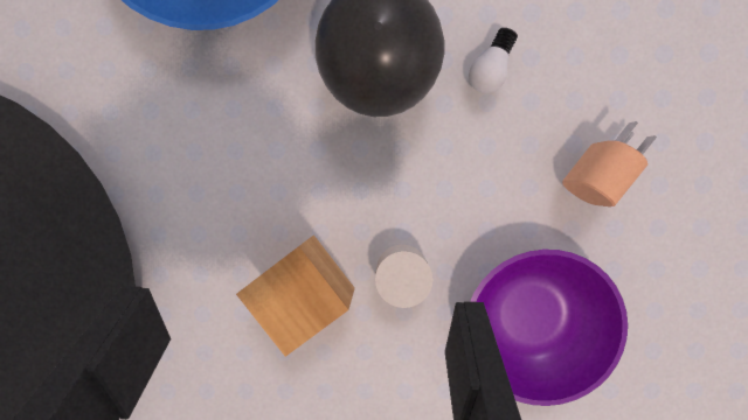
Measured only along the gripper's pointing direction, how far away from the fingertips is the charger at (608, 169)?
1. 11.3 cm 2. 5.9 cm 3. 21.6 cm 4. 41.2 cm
1.
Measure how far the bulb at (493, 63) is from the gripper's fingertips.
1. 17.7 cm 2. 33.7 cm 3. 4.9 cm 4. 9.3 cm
1.
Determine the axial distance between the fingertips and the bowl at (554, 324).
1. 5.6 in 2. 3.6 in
2.
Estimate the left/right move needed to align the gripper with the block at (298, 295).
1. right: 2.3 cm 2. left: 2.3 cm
2.
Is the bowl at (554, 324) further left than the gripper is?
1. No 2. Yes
1.
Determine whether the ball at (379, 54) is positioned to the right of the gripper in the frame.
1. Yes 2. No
1.
